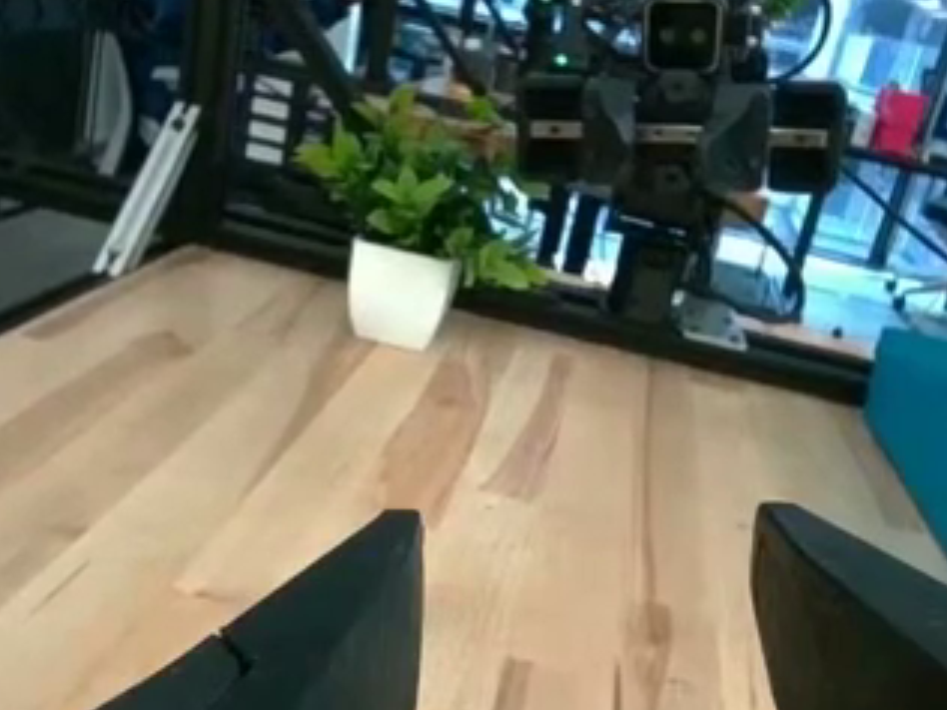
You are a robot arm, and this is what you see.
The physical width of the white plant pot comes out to 6.6 cm.
